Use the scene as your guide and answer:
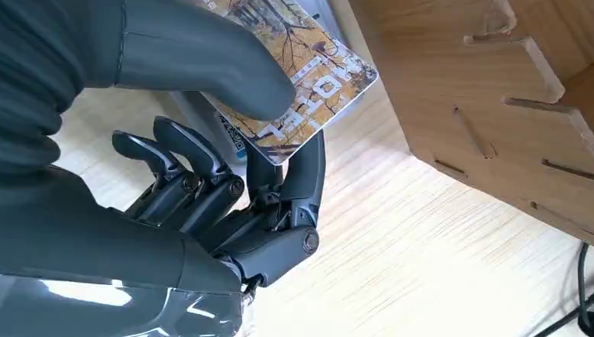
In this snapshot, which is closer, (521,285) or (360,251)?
(360,251)

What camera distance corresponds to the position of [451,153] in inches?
6.77

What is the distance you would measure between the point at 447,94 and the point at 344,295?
173 millimetres

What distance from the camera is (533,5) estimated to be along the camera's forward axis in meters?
0.153

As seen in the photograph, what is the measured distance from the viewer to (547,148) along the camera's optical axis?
112mm

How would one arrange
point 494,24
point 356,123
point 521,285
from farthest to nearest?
point 521,285 > point 356,123 > point 494,24

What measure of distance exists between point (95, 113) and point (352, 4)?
152mm

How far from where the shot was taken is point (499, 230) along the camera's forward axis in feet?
0.957

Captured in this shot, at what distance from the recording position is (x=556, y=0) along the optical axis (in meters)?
0.155

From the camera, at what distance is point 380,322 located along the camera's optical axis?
0.930ft

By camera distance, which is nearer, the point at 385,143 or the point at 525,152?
the point at 525,152

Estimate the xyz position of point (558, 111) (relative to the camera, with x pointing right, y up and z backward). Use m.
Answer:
(0.079, 0.017, -0.101)

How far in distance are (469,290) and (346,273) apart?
0.141 meters

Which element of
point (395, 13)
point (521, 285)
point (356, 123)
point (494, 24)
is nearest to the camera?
point (494, 24)

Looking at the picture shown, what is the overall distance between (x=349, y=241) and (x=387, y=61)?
0.409ft

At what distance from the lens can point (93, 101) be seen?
169mm

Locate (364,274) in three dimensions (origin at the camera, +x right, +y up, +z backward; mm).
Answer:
(52, -82, -256)

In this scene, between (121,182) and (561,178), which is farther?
(121,182)

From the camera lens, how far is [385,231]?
24.6 centimetres

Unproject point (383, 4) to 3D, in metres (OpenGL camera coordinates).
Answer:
(0.041, 0.077, -0.155)

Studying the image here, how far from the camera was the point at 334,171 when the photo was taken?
0.704 ft

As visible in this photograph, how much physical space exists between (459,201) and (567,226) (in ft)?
0.462

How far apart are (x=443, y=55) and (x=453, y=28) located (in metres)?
0.014
